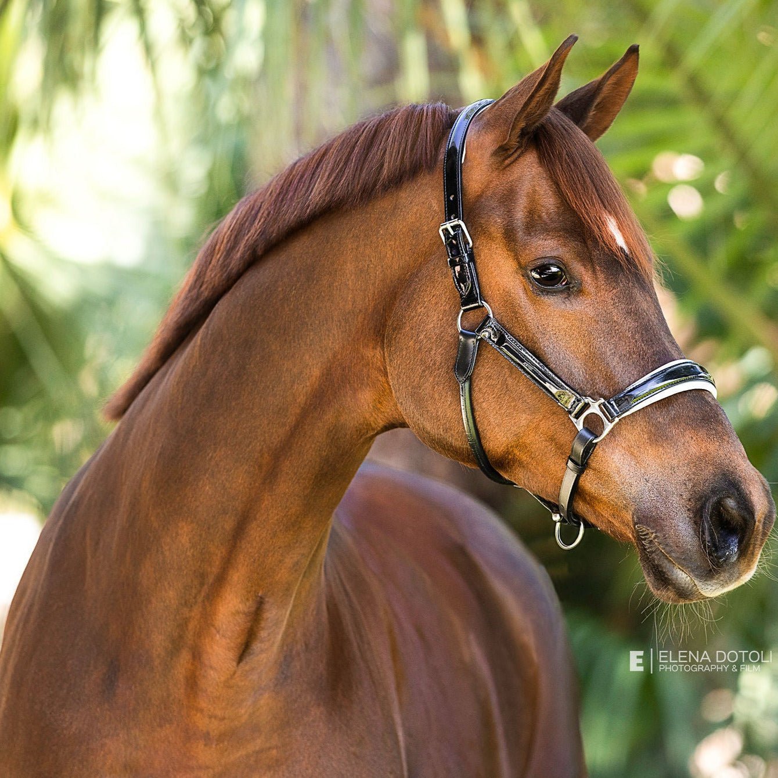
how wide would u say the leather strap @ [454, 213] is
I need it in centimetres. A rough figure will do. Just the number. 2
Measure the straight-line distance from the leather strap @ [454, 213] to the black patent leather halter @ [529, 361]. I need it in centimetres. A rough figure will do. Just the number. 20
